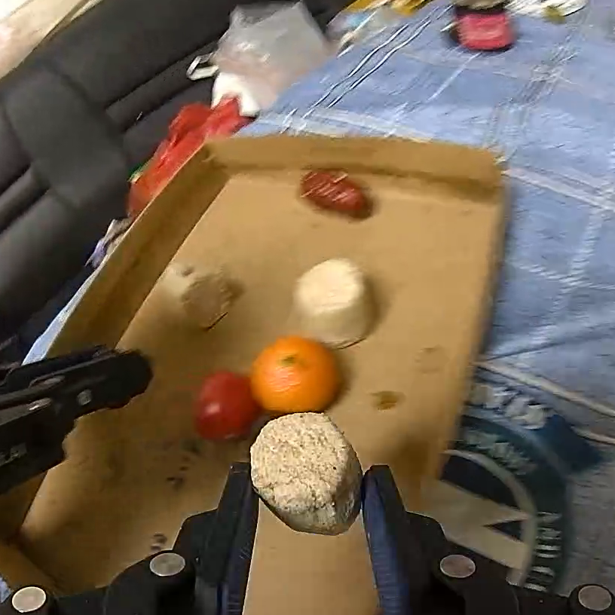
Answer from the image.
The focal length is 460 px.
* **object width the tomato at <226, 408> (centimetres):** 2.8
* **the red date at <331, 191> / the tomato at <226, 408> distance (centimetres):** 14.3
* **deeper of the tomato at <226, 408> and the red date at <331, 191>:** red date
